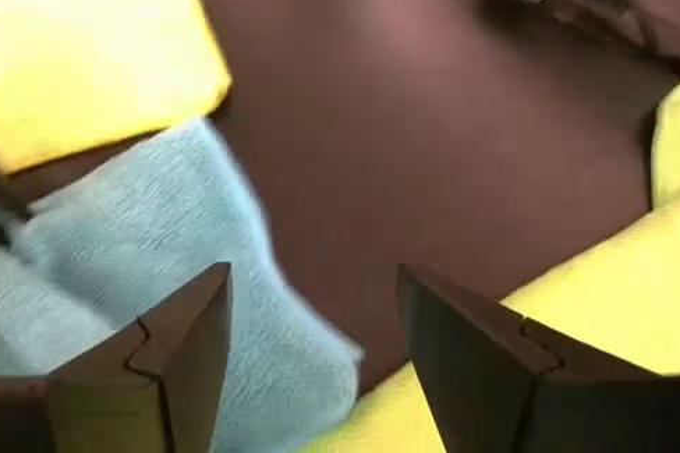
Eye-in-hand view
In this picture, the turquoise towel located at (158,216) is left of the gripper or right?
left
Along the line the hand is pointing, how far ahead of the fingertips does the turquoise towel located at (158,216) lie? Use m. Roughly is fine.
0.09
